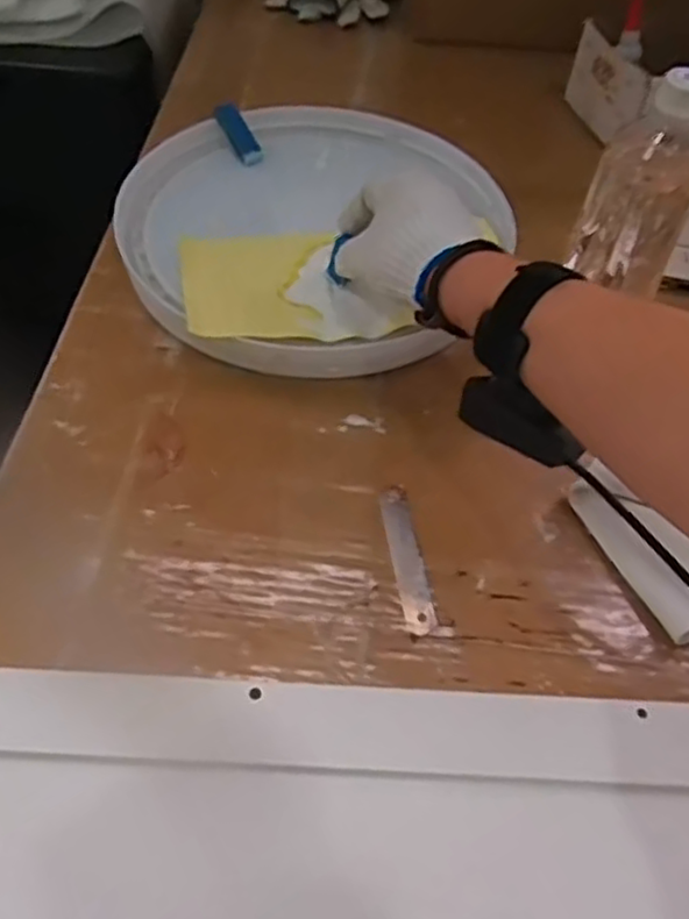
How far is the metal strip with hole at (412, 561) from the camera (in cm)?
45.5
